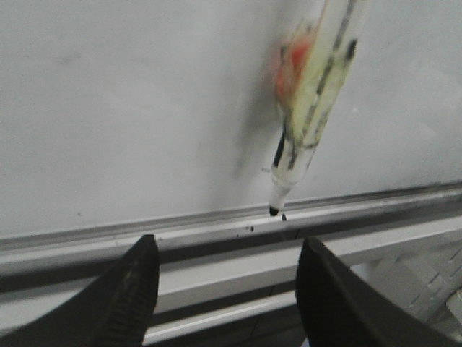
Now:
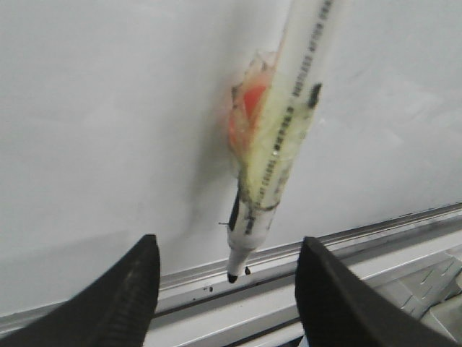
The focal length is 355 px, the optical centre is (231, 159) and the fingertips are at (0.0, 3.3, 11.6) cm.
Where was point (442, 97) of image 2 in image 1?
out of view
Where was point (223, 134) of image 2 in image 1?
[271, 87]
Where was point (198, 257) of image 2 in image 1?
[242, 198]
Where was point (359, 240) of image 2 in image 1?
[388, 202]
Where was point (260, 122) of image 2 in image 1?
[304, 72]
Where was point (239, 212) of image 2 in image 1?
[283, 150]
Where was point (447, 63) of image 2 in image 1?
out of view
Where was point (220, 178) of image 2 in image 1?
[265, 128]
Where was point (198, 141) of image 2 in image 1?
[250, 93]
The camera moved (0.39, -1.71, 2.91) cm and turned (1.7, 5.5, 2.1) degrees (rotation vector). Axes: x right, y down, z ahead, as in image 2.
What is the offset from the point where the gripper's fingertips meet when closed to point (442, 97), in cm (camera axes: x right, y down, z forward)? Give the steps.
Match in image 1: out of view, so can't triangulate
Estimated depth ≈ 17.8 cm
Right of the camera ≈ 10.4 cm
Down from the camera ≈ -3.1 cm
From the fingertips = (right, down, depth) - fingertips = (10.4, -3.1, 17.8) - (0.0, 3.3, 11.6) = (10.4, -6.4, 6.2) cm
Would the fingertips close on that exact spot? no
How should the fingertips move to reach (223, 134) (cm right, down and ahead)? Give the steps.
Match in image 1: (271, 87)
Lens distortion: small
Without the rotation = (271, 87) rotated by (-1.7, -5.5, -2.1) degrees = (234, 98)
Disparity in y = 98 - 134 = -36 px
Pixels from centre = 98 - 159 = -61 px
Depth = (focal length · move down - pixels from centre · move ahead) / disparity = (355 · (-1.71) - (-61) · 2.91) / (-36) = (-607.05 - (-177.51)) / (-36) = -429.54 / (-36) = 11.9 cm
Right of the camera = (x - centre x) · depth / focal length = (223 - 231) · 11.9 / 355 = -0.3 cm
Down from the camera = (y - centre y) · depth / focal length = (134 - 159) · 11.9 / 355 = -0.8 cm
From the fingertips = (right, down, depth) - fingertips = (-0.3, -0.8, 11.9) - (0.0, 3.3, 11.6) = (-0.3, -4.1, 0.3) cm
Would the fingertips close on that exact spot? no
